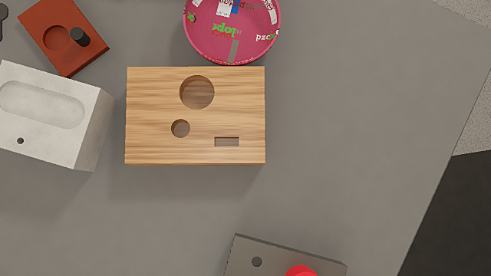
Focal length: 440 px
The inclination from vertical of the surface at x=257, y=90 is 90 degrees.
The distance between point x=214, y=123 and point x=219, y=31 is 120 mm.
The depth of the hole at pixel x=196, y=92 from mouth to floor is 25 mm.
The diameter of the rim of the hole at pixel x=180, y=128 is 20 mm.
